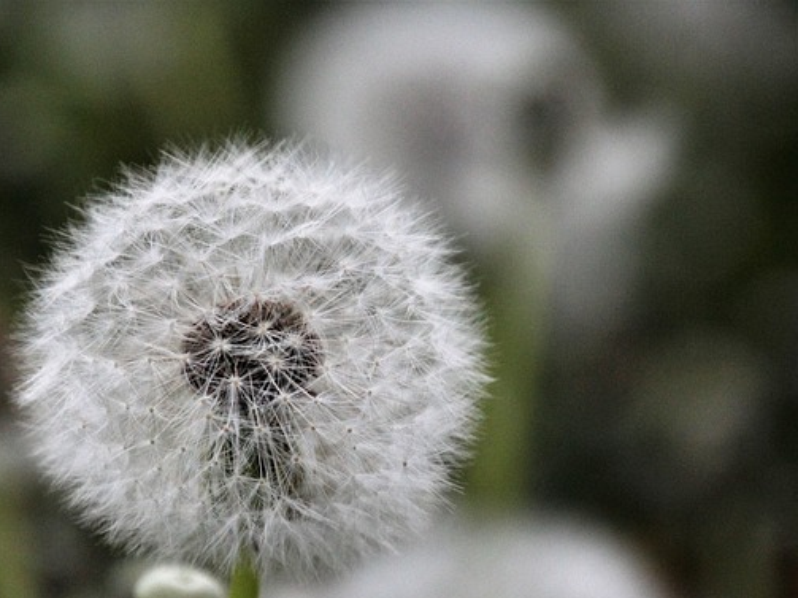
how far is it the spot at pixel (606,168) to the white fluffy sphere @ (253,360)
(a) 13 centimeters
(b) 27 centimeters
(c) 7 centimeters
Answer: (b) 27 centimeters
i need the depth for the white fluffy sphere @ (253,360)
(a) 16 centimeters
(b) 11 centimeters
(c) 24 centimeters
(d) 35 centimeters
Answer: (c) 24 centimeters
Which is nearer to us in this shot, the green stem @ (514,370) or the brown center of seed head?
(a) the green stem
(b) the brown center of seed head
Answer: (b) the brown center of seed head
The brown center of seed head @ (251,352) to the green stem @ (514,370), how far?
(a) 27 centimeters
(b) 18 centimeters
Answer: (b) 18 centimeters
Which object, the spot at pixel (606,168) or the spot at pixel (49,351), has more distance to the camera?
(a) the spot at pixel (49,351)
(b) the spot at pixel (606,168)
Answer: (b) the spot at pixel (606,168)
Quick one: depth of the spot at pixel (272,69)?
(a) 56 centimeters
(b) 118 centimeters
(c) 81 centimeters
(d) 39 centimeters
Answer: (a) 56 centimeters
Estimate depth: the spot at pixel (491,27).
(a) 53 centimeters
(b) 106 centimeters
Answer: (a) 53 centimeters
